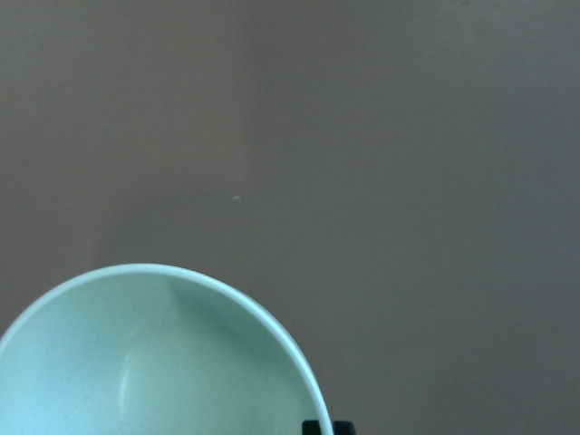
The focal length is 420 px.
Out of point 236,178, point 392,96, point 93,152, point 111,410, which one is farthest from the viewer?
point 93,152

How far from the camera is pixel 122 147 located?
0.24 metres

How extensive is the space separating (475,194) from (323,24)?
112 mm

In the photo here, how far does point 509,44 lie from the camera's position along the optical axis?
187mm

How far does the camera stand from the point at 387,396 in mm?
198

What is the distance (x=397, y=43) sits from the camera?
201 mm

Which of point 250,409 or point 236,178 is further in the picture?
point 236,178

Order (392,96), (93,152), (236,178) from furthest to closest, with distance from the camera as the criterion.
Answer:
1. (93,152)
2. (236,178)
3. (392,96)

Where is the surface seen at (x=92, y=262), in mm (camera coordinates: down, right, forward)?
(27, -117, 248)

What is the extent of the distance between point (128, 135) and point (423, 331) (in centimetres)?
19.1

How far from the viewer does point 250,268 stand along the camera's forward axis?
21.9cm

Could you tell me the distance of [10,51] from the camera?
0.27m

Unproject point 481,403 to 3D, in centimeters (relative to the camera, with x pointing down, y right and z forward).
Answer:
(8.4, 8.5, 18.6)

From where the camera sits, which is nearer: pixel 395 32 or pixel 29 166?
pixel 395 32

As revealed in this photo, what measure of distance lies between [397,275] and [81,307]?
0.457 ft

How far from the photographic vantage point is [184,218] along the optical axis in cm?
23.1

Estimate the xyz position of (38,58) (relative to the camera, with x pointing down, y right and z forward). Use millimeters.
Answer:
(-100, -160, 264)

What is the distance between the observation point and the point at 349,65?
207 mm

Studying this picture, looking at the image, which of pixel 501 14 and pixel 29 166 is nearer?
pixel 501 14

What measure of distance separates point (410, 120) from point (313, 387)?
132 millimetres

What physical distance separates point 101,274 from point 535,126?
195 mm

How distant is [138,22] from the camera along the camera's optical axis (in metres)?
0.24
